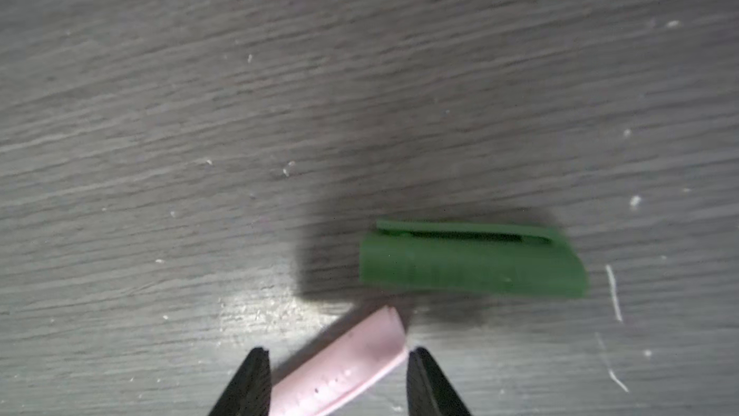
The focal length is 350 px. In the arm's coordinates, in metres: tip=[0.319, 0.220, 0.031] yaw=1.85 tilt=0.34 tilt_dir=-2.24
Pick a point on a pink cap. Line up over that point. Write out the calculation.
Pink cap: at (338, 379)
Spot straight below the gripper: (344, 337)
Error right in the picture ≈ -0.001 m
Error up in the picture ≈ -0.011 m
Picture right, in the arm's axes = (cos(yaw), sin(yaw)) = (cos(1.85), sin(1.85)) = (-0.276, 0.961)
Picture up, in the arm's axes = (-sin(yaw), cos(yaw)) = (-0.961, -0.276)
Move = error right * picture right + error up * picture up = -0.001 * (-0.276, 0.961) + (-0.011) * (-0.961, -0.276) = (0.011, 0.002) m
Target = tip + move = (0.319, 0.220) + (0.011, 0.002) = (0.330, 0.222) m
Length of the move = sqrt(0.011^2 + 0.002^2) = 0.011 m
Lined up before the move (within 0.02 m)? 0.011 < 0.02, so yes
